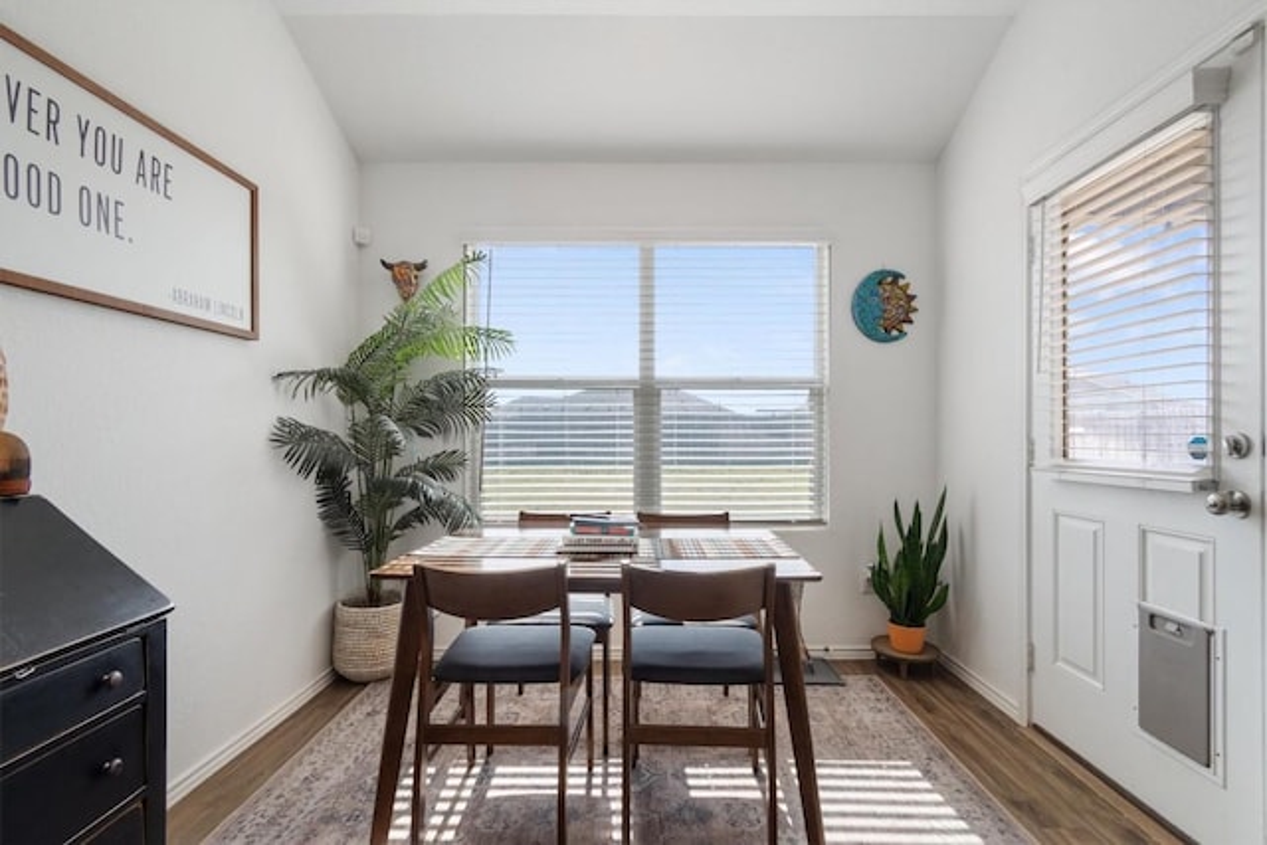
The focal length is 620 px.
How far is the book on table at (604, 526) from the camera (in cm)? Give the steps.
Edge pixels: (570, 524), (637, 525)
Real size: about 23.0 cm
Size in pixels = sqrt((637 - 570)^2 + (525 - 524)^2) = 67 px
Depth = focal length * real size / size in pixels = 620 * 23.0 / 67 = 212.8 cm
